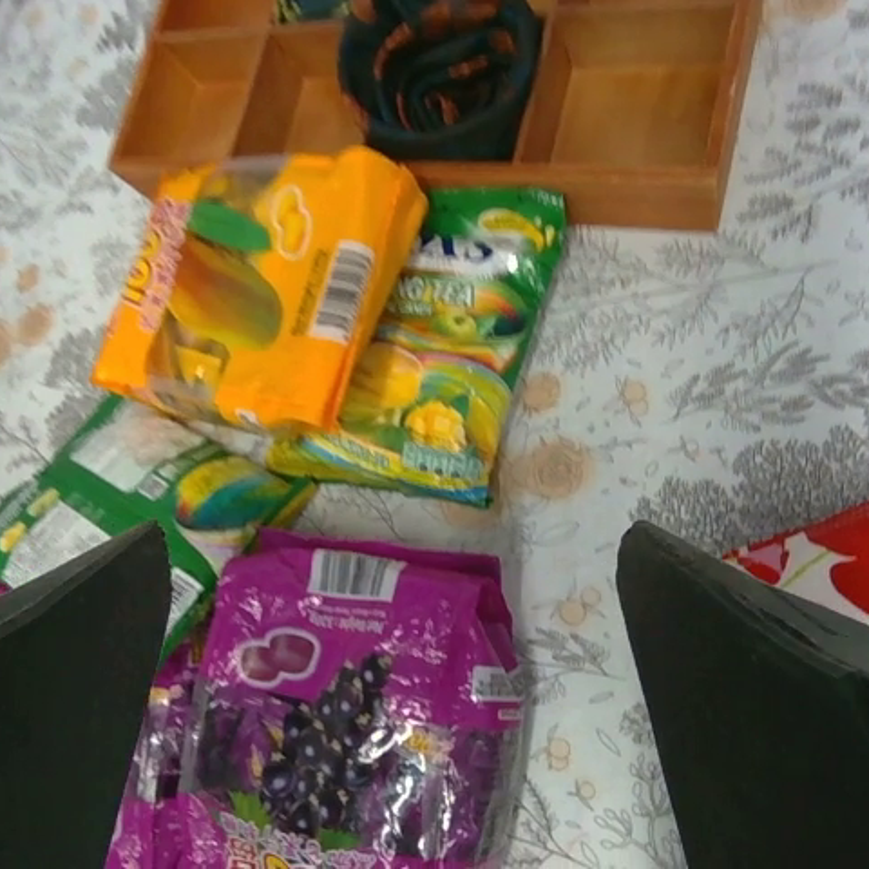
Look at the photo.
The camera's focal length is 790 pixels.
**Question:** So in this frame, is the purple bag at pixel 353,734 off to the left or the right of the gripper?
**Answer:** left

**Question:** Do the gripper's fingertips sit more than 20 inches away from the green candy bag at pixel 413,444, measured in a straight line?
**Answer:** no

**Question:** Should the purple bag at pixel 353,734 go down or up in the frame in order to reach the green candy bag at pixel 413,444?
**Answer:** up

